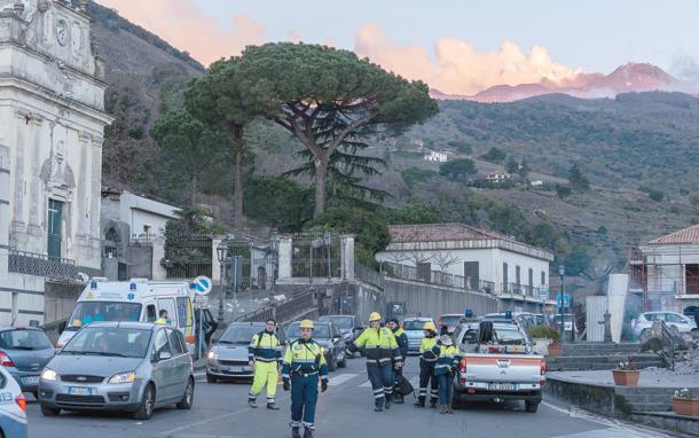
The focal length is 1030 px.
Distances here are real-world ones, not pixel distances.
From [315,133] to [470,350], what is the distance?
42352 millimetres

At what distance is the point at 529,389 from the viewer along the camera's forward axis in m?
21.2

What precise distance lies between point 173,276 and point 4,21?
1750cm

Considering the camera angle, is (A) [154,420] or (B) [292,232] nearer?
(A) [154,420]

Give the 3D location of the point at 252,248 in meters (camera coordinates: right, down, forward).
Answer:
(-5.01, 1.51, 53.38)

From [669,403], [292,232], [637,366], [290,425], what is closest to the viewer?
[290,425]

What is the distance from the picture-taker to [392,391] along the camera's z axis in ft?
73.8

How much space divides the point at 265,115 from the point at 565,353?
2876 centimetres

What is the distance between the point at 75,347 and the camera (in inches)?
692

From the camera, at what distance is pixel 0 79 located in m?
41.4

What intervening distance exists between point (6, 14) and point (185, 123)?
3324 centimetres

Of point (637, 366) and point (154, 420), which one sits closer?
point (154, 420)

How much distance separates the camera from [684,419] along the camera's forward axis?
18812 millimetres

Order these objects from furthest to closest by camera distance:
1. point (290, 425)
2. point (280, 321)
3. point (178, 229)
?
point (178, 229) > point (280, 321) > point (290, 425)

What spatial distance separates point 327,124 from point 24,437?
52299 millimetres

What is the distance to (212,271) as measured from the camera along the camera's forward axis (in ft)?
180

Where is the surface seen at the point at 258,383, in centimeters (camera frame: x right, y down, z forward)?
(-175, 316, 1983)

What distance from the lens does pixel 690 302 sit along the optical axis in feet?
220

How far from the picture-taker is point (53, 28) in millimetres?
44750

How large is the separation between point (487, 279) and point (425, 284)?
1100cm

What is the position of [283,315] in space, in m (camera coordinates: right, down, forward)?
(-2.96, 4.35, 46.44)

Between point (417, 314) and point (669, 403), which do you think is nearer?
point (669, 403)

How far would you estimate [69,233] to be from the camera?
152 feet
